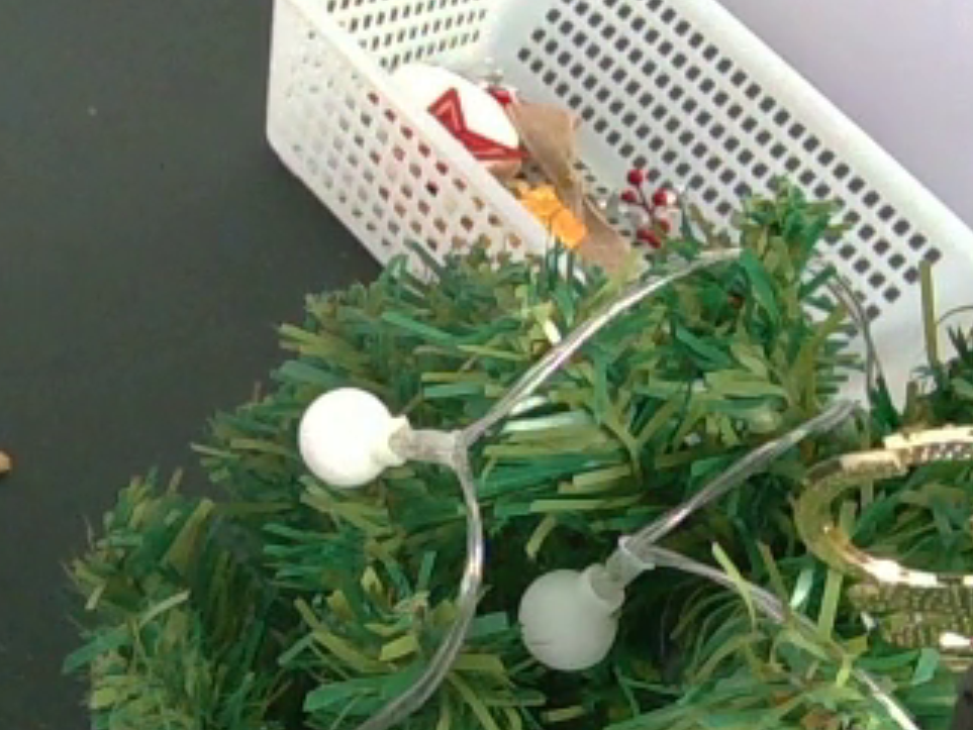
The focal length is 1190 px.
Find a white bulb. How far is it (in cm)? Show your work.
Location: (350, 428)
Edges: (351, 389), (351, 486)
Apparent size = 486 − 389 = 97 px
Physical size ≈ 1.5 cm
Depth = focal length × physical size ÷ apparent size = 1190 × 1.5 ÷ 97 = 18.4 cm
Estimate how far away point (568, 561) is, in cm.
19.1
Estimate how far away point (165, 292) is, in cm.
49.1
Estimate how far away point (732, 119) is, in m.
0.637
